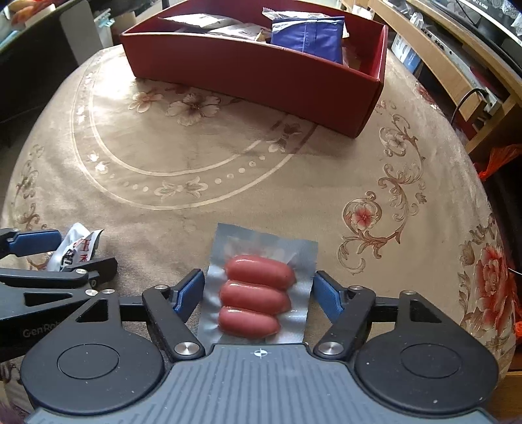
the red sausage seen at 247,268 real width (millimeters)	15
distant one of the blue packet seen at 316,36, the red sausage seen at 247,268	blue packet
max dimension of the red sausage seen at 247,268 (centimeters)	4
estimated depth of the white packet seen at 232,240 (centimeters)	14
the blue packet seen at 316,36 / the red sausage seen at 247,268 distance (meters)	0.21
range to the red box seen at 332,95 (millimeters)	172
